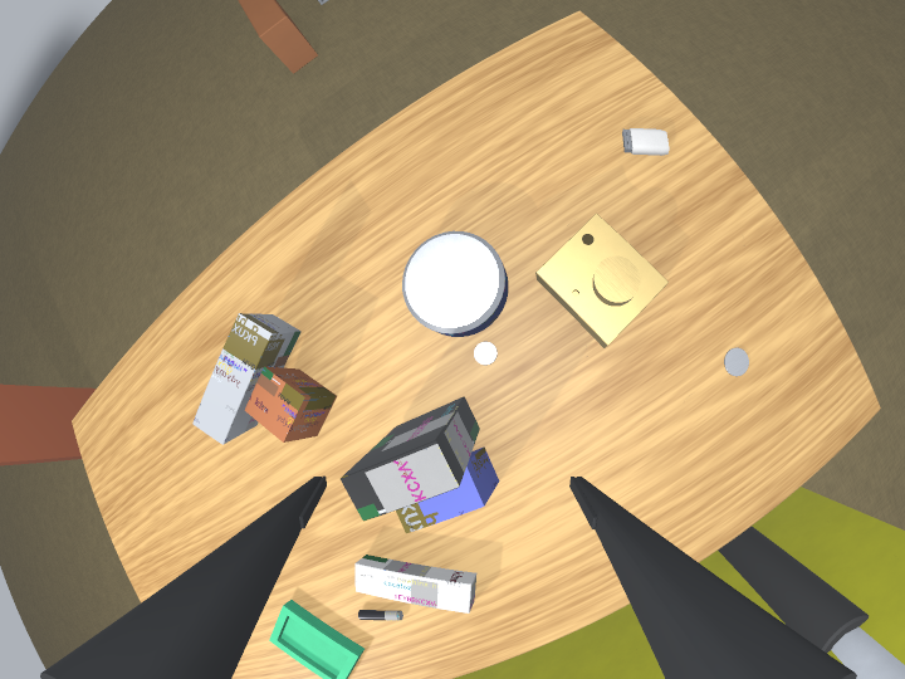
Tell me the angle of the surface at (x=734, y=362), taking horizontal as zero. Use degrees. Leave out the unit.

0

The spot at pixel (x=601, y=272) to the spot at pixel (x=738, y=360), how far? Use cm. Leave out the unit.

14.7

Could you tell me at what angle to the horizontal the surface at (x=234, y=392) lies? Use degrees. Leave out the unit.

17

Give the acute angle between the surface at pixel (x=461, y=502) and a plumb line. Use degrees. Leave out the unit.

90

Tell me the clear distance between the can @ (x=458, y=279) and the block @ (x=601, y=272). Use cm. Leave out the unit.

2.4

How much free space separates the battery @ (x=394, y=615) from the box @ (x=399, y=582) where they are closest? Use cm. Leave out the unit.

2.3

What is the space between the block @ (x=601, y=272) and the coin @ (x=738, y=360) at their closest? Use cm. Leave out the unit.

7.9

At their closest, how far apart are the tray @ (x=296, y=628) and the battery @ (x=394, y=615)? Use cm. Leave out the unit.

3.8

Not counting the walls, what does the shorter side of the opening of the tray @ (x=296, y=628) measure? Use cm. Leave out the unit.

4.5

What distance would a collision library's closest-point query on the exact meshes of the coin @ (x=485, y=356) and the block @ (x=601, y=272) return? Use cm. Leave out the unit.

6.4

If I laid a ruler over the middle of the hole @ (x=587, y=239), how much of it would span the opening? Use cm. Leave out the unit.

1.0

